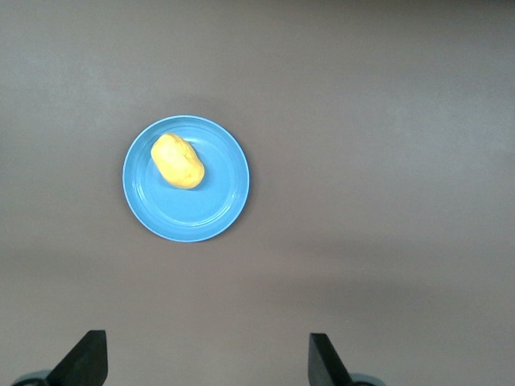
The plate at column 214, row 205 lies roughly 41 cm from the fingertips.
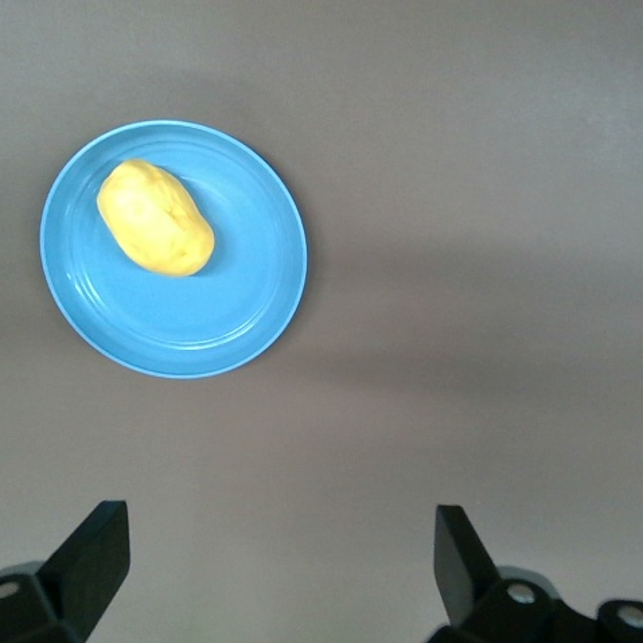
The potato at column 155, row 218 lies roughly 26 cm from the fingertips.
